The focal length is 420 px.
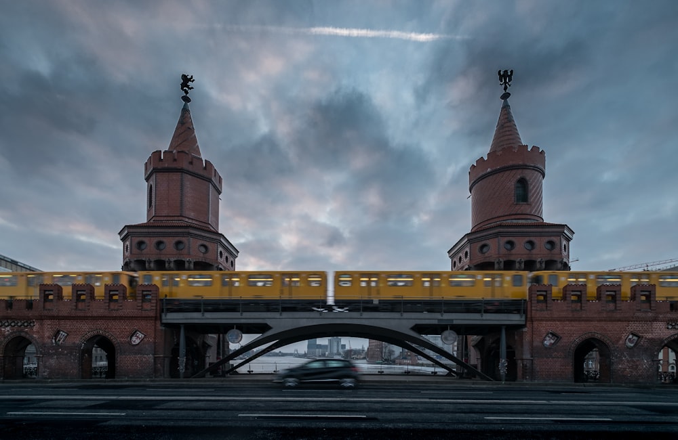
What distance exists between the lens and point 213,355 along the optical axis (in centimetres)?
4053

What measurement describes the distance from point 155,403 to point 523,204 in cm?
3329

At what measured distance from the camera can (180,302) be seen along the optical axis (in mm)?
28000

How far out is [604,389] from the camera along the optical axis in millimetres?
23281

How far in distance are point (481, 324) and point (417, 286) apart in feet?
15.8

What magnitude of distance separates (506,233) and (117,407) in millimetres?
30900

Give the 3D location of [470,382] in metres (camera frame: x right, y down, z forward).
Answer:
(8.04, 9.90, 25.83)

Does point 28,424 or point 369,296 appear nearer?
point 28,424

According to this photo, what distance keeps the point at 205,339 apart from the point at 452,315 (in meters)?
20.6

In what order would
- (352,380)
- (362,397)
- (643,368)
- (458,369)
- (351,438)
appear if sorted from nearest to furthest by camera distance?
(351,438) → (362,397) → (352,380) → (643,368) → (458,369)

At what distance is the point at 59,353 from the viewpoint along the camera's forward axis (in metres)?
27.4

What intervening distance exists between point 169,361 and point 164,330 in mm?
2474

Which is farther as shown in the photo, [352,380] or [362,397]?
[352,380]

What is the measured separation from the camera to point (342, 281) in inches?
1122

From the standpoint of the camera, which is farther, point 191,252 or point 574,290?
point 191,252

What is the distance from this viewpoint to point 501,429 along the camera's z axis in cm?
1180

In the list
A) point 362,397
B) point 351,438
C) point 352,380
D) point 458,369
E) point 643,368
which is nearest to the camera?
point 351,438

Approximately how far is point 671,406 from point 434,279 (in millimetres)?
13874

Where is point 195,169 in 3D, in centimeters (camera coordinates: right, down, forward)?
(-1368, -482, 4041)

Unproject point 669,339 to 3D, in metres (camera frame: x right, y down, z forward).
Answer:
(20.71, 7.50, 26.53)

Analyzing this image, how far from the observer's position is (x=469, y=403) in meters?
16.7

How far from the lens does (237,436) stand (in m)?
10.8

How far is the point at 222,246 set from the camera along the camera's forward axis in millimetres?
41219
